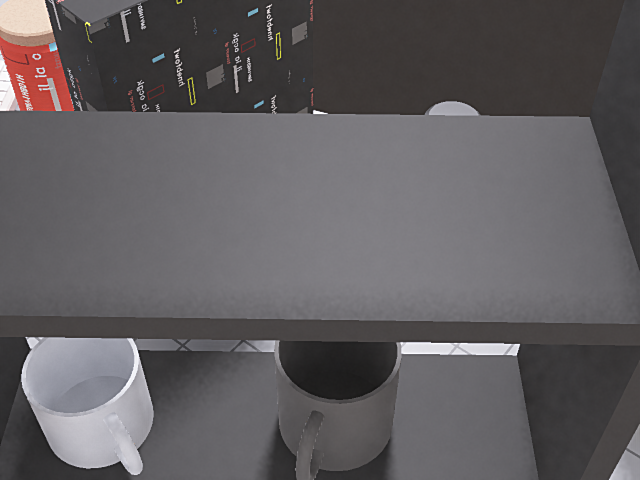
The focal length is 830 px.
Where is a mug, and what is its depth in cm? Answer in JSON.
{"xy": [336, 421], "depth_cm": 57.9}
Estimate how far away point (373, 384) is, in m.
0.679
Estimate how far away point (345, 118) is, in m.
0.515
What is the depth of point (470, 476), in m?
0.629
